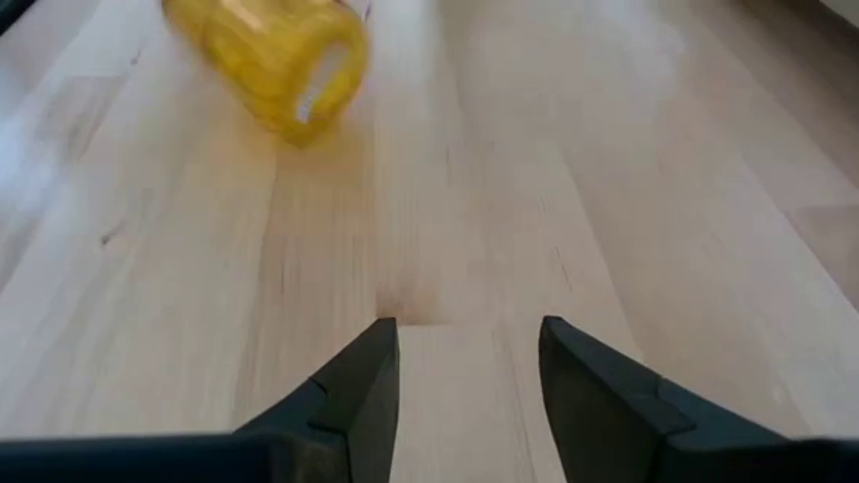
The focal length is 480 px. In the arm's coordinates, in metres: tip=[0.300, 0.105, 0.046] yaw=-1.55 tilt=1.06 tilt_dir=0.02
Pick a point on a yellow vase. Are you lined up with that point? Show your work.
Yellow vase: pixel (284, 44)
Going straight down, the gripper lands at: (456, 434)
Gap right in the image ~ -0.070 m
Gap up in the image ~ 0.144 m
Image right, in the arm's axes = (cos(yaw), sin(yaw)) = (cos(-1.55), sin(-1.55)) = (0.021, -1.000)
Image up, in the arm's axes = (-sin(yaw), cos(yaw)) = (1.000, 0.021)
Move = gap right * image right + gap up * image up = -0.070 * (0.021, -1.000) + 0.144 * (1.000, 0.021) = (0.143, 0.073) m
Target = tip + move = (0.300, 0.105) + (0.143, 0.073) = (0.443, 0.178) m
Distance to move = sqrt(0.143**2 + 0.073**2) = 0.161 m
Lined up (within 0.02 m)? 0.161 >= 0.02, so no
